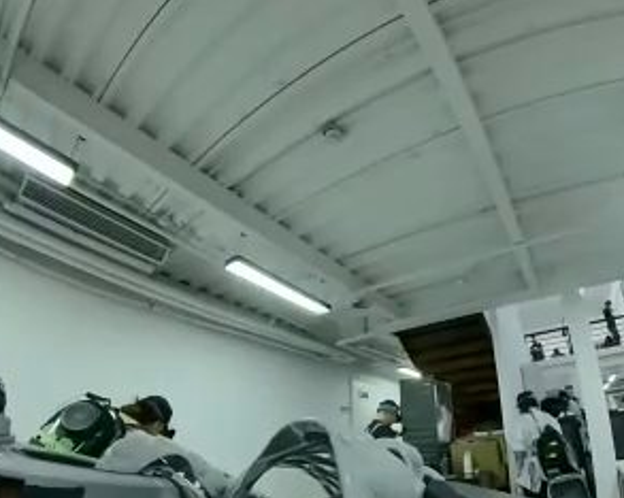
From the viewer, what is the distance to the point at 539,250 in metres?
2.512

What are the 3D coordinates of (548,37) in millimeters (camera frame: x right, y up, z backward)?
(989, 1086, -1183)

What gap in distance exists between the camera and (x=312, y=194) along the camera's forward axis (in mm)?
2406

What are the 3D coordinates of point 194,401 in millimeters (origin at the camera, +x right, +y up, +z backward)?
(-1288, -1486, -3209)

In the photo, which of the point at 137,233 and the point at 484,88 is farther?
the point at 137,233

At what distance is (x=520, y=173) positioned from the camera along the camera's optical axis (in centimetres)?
188.8

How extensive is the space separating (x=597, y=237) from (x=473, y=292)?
1.435 m

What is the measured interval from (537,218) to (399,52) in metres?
1.690

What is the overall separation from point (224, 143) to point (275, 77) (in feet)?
1.851

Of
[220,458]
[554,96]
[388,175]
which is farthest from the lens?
[220,458]

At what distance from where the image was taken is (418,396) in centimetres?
329.1

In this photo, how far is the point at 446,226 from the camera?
2.491 meters

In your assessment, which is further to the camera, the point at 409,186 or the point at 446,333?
the point at 446,333

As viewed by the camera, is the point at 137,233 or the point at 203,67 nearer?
the point at 203,67

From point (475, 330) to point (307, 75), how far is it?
3.323 metres

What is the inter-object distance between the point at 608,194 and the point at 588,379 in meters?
1.650

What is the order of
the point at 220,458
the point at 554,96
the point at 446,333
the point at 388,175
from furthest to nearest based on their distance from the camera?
the point at 446,333 > the point at 220,458 > the point at 388,175 > the point at 554,96

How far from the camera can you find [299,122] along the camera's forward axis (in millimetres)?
1920

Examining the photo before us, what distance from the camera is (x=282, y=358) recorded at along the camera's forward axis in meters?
4.261

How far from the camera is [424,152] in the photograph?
1941 mm

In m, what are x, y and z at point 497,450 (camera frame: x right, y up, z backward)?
(1.650, -1.876, -2.274)

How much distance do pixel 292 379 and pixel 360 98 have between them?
359.4 centimetres

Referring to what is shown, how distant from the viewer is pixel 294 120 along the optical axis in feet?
6.267
